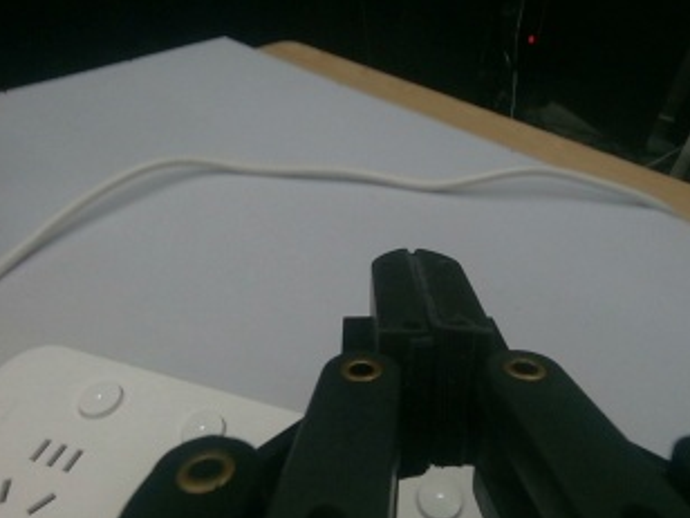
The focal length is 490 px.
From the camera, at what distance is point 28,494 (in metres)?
0.156

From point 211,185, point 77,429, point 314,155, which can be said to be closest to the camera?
point 77,429

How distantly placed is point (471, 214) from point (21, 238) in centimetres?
28.5

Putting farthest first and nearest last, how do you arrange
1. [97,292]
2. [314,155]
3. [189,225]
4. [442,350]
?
[314,155]
[189,225]
[97,292]
[442,350]

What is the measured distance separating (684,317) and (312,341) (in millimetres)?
206

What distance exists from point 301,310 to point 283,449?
7.63 inches

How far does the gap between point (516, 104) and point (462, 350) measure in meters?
2.131

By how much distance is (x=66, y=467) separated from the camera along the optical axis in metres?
0.163

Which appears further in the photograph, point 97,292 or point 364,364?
point 97,292

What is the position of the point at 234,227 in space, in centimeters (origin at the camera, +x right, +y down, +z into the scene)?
(-7.0, -2.0, 31.3)

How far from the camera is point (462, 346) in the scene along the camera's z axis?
0.075 m

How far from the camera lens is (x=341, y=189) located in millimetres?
351

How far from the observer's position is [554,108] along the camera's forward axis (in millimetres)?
1941

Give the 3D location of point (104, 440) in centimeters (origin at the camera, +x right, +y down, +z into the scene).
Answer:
(-8.3, 6.3, 17.0)

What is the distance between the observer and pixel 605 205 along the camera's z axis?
1.137 feet

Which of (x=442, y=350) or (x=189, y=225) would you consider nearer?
(x=442, y=350)

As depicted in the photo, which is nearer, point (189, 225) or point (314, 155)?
point (189, 225)

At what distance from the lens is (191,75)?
0.514 metres

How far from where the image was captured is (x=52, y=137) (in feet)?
1.305

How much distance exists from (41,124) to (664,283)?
483 millimetres

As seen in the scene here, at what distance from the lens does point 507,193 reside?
1.160ft

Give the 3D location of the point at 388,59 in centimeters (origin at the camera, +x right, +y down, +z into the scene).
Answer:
(13.8, -62.5, 152.1)

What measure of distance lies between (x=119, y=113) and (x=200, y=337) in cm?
28.8
